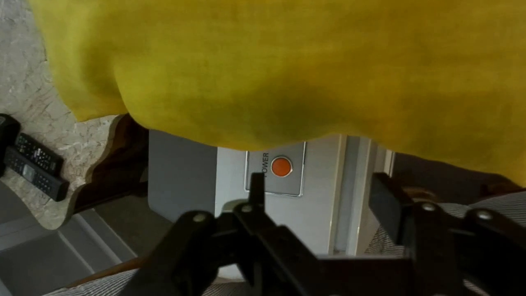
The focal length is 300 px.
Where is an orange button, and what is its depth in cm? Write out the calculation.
Position in the image: (281, 166)
Edge pixels: (278, 157), (283, 177)
Size in the image = √((283 − 278)² + (177 − 157)²) = 21 px
Real size ≈ 1.7 cm
Distance from the camera = focal length × real size ÷ size in the image = 300 × 1.7 ÷ 21 = 24.3 cm
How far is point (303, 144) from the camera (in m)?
0.24
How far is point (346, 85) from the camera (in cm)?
12.6
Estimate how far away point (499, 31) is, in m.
0.11
